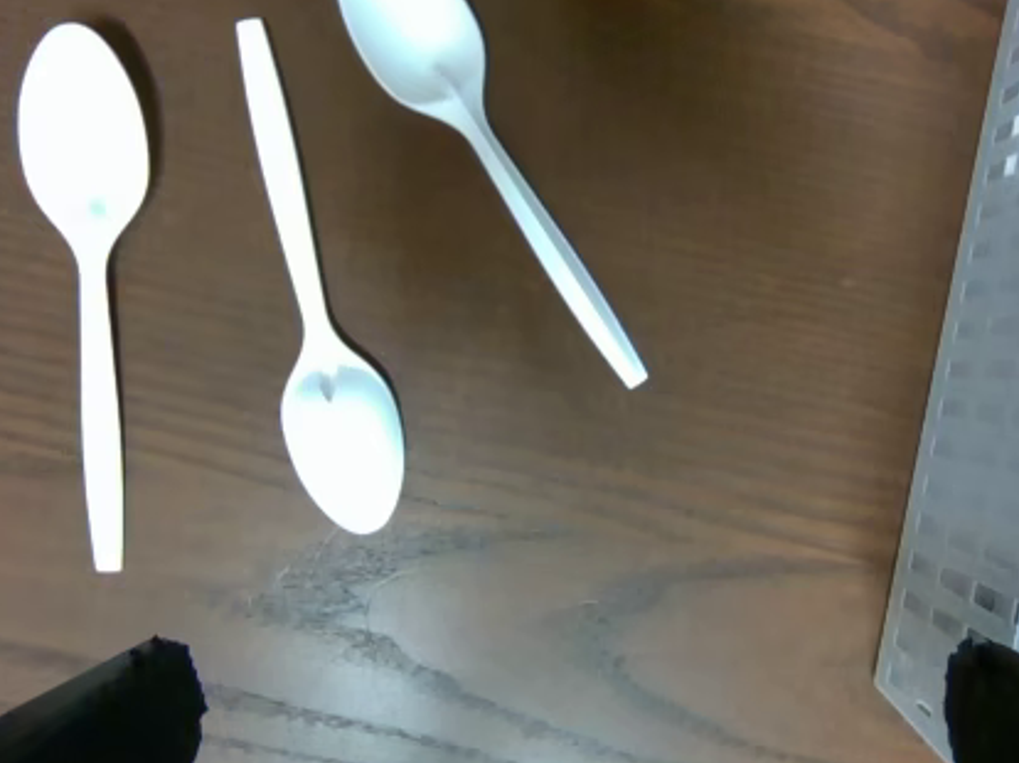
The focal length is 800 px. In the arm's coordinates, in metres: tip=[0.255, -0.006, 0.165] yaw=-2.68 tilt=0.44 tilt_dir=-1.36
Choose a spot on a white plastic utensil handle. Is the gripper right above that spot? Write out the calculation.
White plastic utensil handle: pixel (102, 399)
Going straight down, the gripper lands at: (499, 486)
Offset right in the image ~ -0.127 m
Offset up in the image ~ 0.027 m
Image right, in the arm's axes = (cos(yaw), sin(yaw)) = (cos(-2.68), sin(-2.68)) = (-0.895, -0.445)
Image up, in the arm's axes = (-sin(yaw), cos(yaw)) = (0.445, -0.895)
Move = offset right * image right + offset up * image up = -0.127 * (-0.895, -0.445) + 0.027 * (0.445, -0.895) = (0.126, 0.032) m
Target = tip + move = (0.255, -0.006) + (0.126, 0.032) = (0.381, 0.026) m
Distance to move = sqrt(0.126**2 + 0.032**2) = 0.130 m
Lined up (within 0.02 m)? 0.130 >= 0.02, so no
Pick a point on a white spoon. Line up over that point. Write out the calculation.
White spoon: pixel (402, 6)
Going straight down, the gripper lands at: (499, 486)
Offset right in the image ~ -0.033 m
Offset up in the image ~ 0.154 m
Image right, in the arm's axes = (cos(yaw), sin(yaw)) = (cos(-2.68), sin(-2.68)) = (-0.895, -0.445)
Image up, in the arm's axes = (-sin(yaw), cos(yaw)) = (0.445, -0.895)
Move = offset right * image right + offset up * image up = -0.033 * (-0.895, -0.445) + 0.154 * (0.445, -0.895) = (0.098, -0.123) m
Target = tip + move = (0.255, -0.006) + (0.098, -0.123) = (0.353, -0.129) m
Distance to move = sqrt(0.098**2 + (-0.123)**2) = 0.157 m
Lined up to begin with (within 0.02 m)? 0.157 >= 0.02, so no
